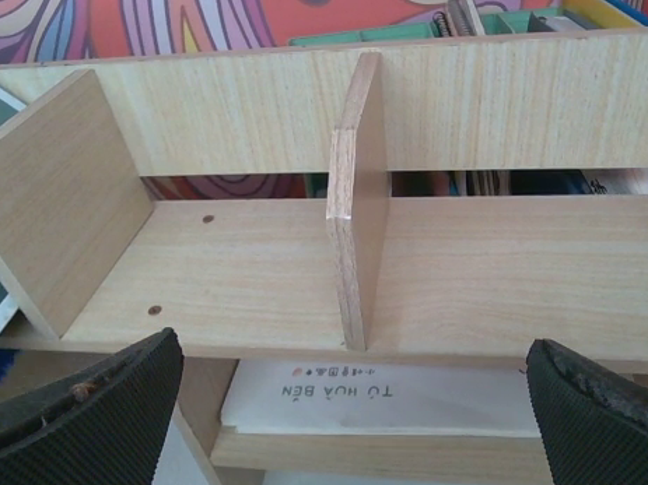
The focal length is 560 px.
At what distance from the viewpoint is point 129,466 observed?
11.6cm

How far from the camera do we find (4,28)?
0.65 m

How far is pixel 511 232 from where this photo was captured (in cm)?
35.2

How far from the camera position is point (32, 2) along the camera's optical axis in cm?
63.2

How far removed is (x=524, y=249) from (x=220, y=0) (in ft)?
1.55

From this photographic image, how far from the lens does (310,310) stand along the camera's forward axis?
325mm

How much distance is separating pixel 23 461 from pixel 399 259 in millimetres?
282

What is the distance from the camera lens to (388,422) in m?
0.38

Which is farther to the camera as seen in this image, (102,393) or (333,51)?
(333,51)

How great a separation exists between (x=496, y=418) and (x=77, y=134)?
0.33m

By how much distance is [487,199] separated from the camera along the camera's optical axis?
38.3 cm

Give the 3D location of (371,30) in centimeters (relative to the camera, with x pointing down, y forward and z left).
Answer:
(-24.5, 65.7, -5.6)

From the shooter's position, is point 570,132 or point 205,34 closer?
point 570,132

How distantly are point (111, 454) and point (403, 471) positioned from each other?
30.2cm

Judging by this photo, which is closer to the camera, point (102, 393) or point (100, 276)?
point (102, 393)

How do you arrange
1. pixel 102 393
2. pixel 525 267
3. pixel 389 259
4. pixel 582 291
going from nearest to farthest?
pixel 102 393 < pixel 582 291 < pixel 525 267 < pixel 389 259

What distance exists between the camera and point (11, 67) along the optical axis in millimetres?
391

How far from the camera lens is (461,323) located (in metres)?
0.30

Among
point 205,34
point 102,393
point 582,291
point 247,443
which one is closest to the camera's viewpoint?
point 102,393

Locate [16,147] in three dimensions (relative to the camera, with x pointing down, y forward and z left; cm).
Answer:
(-5.1, 31.2, 16.5)

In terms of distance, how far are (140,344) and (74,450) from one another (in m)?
0.04

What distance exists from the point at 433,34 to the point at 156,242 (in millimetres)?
387

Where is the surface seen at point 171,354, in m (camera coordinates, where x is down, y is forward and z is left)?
(0.029, 0.143, 0.039)
